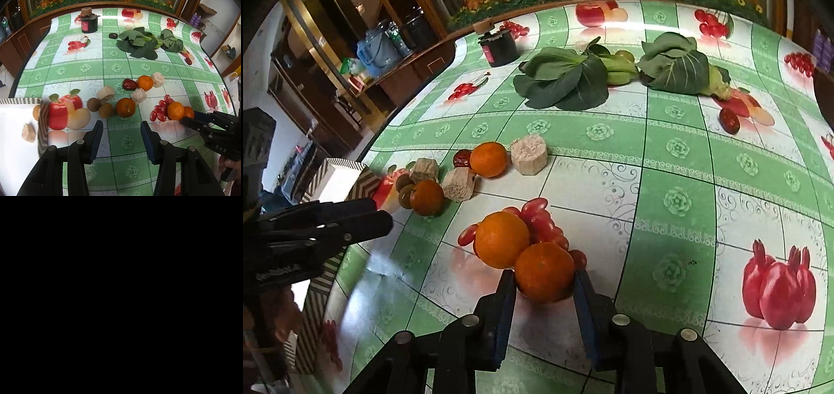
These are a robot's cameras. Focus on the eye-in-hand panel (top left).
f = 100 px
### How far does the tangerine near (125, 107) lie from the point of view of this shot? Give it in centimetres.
About 14.3 cm.

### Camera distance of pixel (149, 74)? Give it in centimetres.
About 21.5 cm.

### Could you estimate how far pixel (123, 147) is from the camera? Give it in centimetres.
About 14.4 cm.

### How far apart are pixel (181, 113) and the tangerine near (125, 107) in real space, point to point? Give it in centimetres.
About 10.1 cm.

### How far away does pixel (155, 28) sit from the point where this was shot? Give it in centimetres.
About 34.1 cm.

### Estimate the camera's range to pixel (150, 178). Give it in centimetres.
About 12.2 cm.

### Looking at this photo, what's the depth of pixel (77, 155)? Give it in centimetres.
About 5.9 cm.

